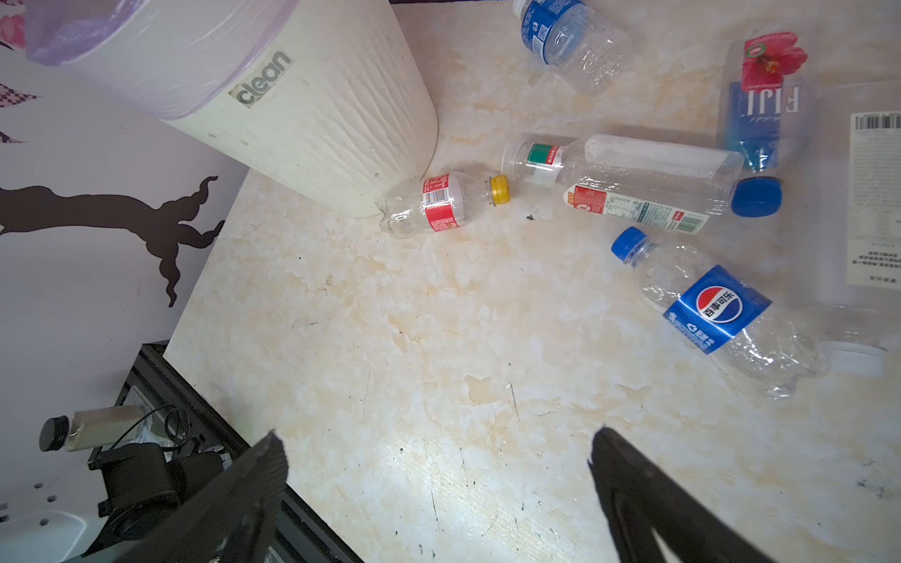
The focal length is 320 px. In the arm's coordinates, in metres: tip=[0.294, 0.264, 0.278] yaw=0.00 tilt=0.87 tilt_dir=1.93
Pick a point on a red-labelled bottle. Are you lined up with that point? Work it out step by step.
Red-labelled bottle: pixel (439, 202)
Spot straight below the gripper: (533, 399)
Error right in the image ≈ -0.075 m
Error up in the image ≈ 0.197 m
Image right, in the arm's axes = (cos(yaw), sin(yaw)) = (cos(0.00), sin(0.00)) = (1.000, 0.000)
Image up, in the arm's axes = (-sin(yaw), cos(yaw)) = (0.000, 1.000)
Move = error right · image right + error up · image up = -0.075 · (1.000, 0.000) + 0.197 · (0.000, 1.000) = (-0.075, 0.197) m
Goal = tip + move = (0.294, 0.264) + (-0.075, 0.197) = (0.219, 0.461) m
Distance to move = √((-0.075)² + 0.197²) = 0.211 m
Lined up (within 0.02 m)? 0.211 ≥ 0.02, so no
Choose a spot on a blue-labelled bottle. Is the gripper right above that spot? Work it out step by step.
Blue-labelled bottle: pixel (561, 34)
Spot straight below the gripper: (533, 399)
Error right in the image ≈ 0.077 m
Error up in the image ≈ 0.369 m
Image right, in the arm's axes = (cos(yaw), sin(yaw)) = (cos(0.00), sin(0.00)) = (1.000, 0.000)
Image up, in the arm's axes = (-sin(yaw), cos(yaw)) = (0.000, 1.000)
Move = error right · image right + error up · image up = 0.077 · (1.000, 0.000) + 0.369 · (0.000, 1.000) = (0.077, 0.369) m
Goal = tip + move = (0.294, 0.264) + (0.077, 0.369) = (0.371, 0.633) m
Distance to move = √(0.077² + 0.369²) = 0.377 m
Lined up (within 0.02 m)? 0.377 ≥ 0.02, so no
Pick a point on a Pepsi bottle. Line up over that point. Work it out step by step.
Pepsi bottle: pixel (717, 308)
Spot straight below the gripper: (533, 399)
Error right in the image ≈ 0.151 m
Error up in the image ≈ 0.065 m
Image right, in the arm's axes = (cos(yaw), sin(yaw)) = (cos(0.00), sin(0.00)) = (1.000, 0.000)
Image up, in the arm's axes = (-sin(yaw), cos(yaw)) = (0.000, 1.000)
Move = error right · image right + error up · image up = 0.151 · (1.000, 0.000) + 0.065 · (0.000, 1.000) = (0.151, 0.065) m
Goal = tip + move = (0.294, 0.264) + (0.151, 0.065) = (0.445, 0.329) m
Distance to move = √(0.151² + 0.065²) = 0.164 m
Lined up before moving (within 0.02 m)? 0.164 ≥ 0.02, so no
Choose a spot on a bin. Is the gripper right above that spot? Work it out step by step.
Bin: pixel (317, 111)
Spot straight below the gripper: (533, 399)
Error right in the image ≈ -0.141 m
Error up in the image ≈ 0.230 m
Image right, in the arm's axes = (cos(yaw), sin(yaw)) = (cos(0.00), sin(0.00)) = (1.000, 0.000)
Image up, in the arm's axes = (-sin(yaw), cos(yaw)) = (0.000, 1.000)
Move = error right · image right + error up · image up = -0.141 · (1.000, 0.000) + 0.230 · (0.000, 1.000) = (-0.141, 0.230) m
Goal = tip + move = (0.294, 0.264) + (-0.141, 0.230) = (0.153, 0.494) m
Distance to move = √((-0.141)² + 0.230²) = 0.270 m
Lined up (within 0.02 m)? 0.270 ≥ 0.02, so no
